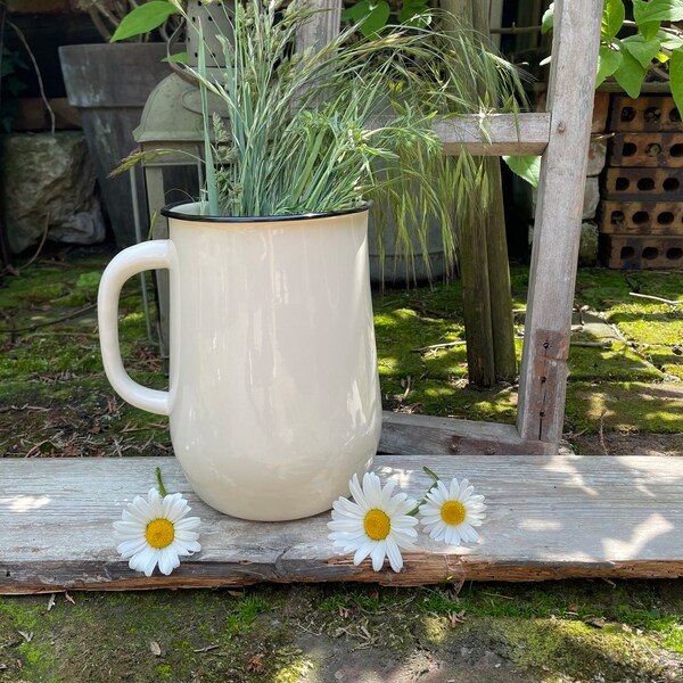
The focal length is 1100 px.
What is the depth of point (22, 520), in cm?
72.2
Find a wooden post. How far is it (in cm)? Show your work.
Location: (499, 278)
Edges: (492, 157), (505, 380)
Apparent size = √((505 − 492)² + (380 − 157)²) = 223 px
Real size ≈ 19.6 cm
Distance from the camera = focal length × real size / apparent size = 1100 × 19.6 / 223 = 96.7 cm
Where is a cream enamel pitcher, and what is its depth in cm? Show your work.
Location: (260, 356)
Edges: (230, 220), (296, 518)
Apparent size = √((296 − 230)² + (518 − 220)²) = 305 px
Real size ≈ 18.6 cm
Distance from the camera = focal length × real size / apparent size = 1100 × 18.6 / 305 = 67.1 cm
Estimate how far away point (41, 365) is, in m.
1.10
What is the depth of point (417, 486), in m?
0.76
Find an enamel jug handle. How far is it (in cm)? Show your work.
Location: (110, 319)
Edges: (126, 401), (133, 246)
Apparent size = √((133 − 126)² + (401 − 246)²) = 155 px
Real size ≈ 9.9 cm
Distance from the camera = focal length × real size / apparent size = 1100 × 9.9 / 155 = 70.3 cm
